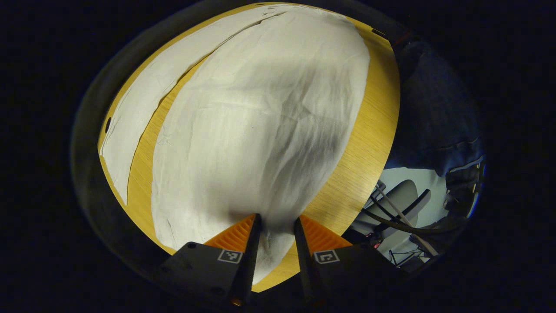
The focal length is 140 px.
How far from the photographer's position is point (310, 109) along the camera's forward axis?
0.14 m

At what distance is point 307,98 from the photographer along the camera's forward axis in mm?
136

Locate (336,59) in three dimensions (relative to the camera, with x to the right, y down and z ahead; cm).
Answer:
(8.5, -16.5, 13.9)

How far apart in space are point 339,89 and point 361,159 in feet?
0.33

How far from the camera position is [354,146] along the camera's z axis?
5.64 inches

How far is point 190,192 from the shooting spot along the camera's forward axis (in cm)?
14.3

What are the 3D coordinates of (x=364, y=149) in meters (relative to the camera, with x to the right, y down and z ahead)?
(0.103, -0.012, 0.143)

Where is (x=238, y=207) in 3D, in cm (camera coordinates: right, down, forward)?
(-4.5, 6.2, 14.3)

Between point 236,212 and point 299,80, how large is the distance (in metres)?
0.19

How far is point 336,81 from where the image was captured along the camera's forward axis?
0.14m

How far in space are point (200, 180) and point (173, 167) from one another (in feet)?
0.16

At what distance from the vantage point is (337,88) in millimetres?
137

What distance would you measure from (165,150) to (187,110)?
67mm

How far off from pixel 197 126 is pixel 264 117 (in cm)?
8.1

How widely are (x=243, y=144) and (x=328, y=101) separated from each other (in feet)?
0.35

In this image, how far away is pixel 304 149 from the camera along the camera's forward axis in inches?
5.50

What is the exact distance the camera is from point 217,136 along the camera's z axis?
13.9cm

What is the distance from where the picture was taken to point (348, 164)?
14.4 cm
